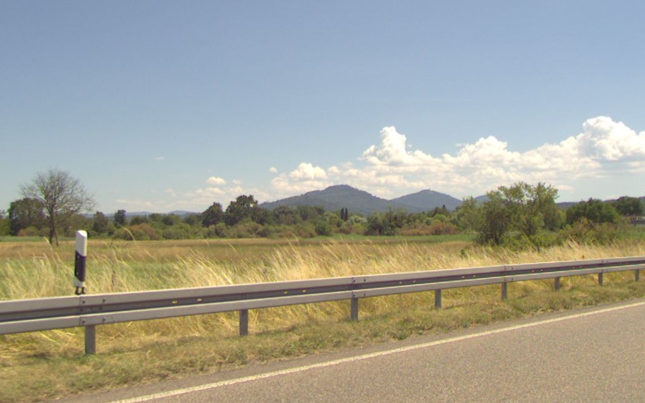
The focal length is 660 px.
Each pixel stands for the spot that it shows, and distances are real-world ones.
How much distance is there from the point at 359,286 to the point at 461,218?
52.0m

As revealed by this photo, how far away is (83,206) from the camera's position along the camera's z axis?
76.9 meters

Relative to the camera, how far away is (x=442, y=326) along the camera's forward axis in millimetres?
9374

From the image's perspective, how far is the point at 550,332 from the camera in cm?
907

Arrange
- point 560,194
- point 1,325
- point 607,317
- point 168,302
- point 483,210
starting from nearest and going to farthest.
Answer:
point 1,325 < point 168,302 < point 607,317 < point 560,194 < point 483,210

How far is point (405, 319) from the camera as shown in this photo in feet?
30.8

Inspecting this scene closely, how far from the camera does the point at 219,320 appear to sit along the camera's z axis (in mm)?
9713

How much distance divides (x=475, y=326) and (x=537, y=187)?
156ft

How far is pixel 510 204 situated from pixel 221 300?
165 ft

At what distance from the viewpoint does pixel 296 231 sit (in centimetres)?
1166

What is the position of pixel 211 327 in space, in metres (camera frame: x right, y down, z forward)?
(-1.62, 1.77, 9.41)

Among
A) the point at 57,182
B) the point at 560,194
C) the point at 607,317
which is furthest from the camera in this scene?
the point at 57,182

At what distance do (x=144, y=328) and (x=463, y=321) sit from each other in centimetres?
460

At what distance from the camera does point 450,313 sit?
1004 centimetres

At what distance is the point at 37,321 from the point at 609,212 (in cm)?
4725

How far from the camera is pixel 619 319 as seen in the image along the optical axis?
34.3ft

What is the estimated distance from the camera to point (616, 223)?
4809 cm

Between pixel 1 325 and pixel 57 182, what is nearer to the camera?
pixel 1 325

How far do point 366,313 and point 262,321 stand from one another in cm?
158

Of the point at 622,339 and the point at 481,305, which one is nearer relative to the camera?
the point at 622,339

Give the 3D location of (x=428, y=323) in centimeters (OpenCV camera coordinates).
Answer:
(147, 166, 935)

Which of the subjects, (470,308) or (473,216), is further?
(473,216)

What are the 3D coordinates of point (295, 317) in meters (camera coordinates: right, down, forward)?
(-0.45, 1.80, 10.50)
